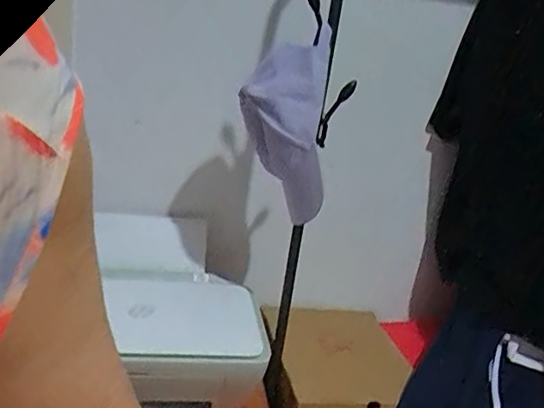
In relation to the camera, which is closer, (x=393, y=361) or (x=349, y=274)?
(x=393, y=361)

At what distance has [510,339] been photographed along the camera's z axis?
1.039 m

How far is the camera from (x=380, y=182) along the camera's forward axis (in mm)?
1232

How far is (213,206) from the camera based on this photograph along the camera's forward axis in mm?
1230

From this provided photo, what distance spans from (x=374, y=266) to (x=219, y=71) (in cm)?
58.5

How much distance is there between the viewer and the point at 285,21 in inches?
36.40

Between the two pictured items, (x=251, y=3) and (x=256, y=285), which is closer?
(x=251, y=3)

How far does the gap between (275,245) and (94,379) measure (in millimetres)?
738

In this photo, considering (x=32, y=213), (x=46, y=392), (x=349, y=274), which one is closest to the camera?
(x=32, y=213)

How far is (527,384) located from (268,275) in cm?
52.8

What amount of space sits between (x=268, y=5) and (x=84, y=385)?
739mm

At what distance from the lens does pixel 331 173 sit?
1.434 metres

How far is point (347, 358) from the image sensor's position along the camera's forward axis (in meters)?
1.061

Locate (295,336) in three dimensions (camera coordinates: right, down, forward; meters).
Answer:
(0.048, 0.268, 1.118)

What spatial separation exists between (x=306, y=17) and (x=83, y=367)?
68.3cm

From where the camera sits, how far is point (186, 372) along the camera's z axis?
83.3cm

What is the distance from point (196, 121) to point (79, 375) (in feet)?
2.543

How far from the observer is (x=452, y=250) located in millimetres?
1107

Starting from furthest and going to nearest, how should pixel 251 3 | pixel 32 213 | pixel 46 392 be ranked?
pixel 251 3 → pixel 46 392 → pixel 32 213

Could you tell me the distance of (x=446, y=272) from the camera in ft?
3.763

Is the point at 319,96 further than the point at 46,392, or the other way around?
the point at 319,96

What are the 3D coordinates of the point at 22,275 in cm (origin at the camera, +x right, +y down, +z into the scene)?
(-11.8, 3.4, 26.4)

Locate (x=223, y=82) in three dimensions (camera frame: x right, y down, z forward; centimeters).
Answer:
(-9.2, -23.1, 105.2)
